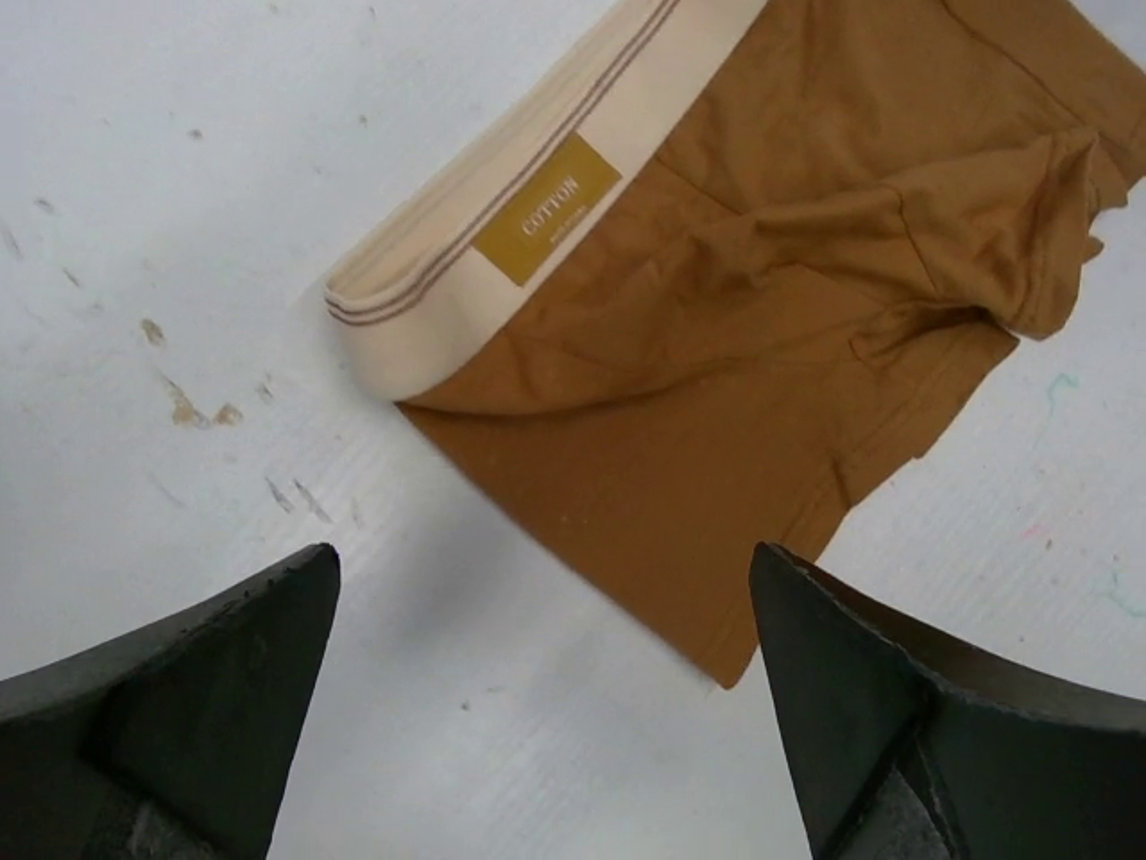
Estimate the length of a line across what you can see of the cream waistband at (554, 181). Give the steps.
Real span ≈ 5.1 cm
Edge pixels: (499, 122), (594, 224)
Span in the image = sqrt((594 - 499)^2 + (224 - 122)^2) = 139 px
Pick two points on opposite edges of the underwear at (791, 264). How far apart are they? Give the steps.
Real span ≈ 20.4 cm
Edge pixels: (567, 57), (956, 415)
Span in the image = sqrt((956 - 567)^2 + (415 - 57)^2) = 529 px
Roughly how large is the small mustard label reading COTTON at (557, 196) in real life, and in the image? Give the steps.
Real span ≈ 5.7 cm
Edge pixels: (496, 264), (597, 153)
Span in the image = sqrt((597 - 496)^2 + (264 - 153)^2) = 150 px
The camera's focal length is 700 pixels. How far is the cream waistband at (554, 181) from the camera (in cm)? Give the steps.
Distance = focal length * real span / span in the image = 700 * 5.1 / 139 = 25.7 cm
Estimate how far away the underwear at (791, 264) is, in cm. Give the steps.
Distance = focal length * real span / span in the image = 700 * 20.4 / 529 = 27.0 cm
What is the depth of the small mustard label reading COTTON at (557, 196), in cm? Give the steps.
Distance = focal length * real span / span in the image = 700 * 5.7 / 150 = 26.6 cm
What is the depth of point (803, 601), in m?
0.114
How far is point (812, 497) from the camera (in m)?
0.264
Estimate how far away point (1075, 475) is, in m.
0.286
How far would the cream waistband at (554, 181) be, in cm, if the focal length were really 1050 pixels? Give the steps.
Distance = focal length * real span / span in the image = 1050 * 5.1 / 139 = 38.5 cm
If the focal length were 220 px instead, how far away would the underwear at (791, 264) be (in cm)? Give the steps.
Distance = focal length * real span / span in the image = 220 * 20.4 / 529 = 8.5 cm
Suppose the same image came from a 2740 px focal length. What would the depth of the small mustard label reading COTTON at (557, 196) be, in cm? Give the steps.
Distance = focal length * real span / span in the image = 2740 * 5.7 / 150 = 104.1 cm
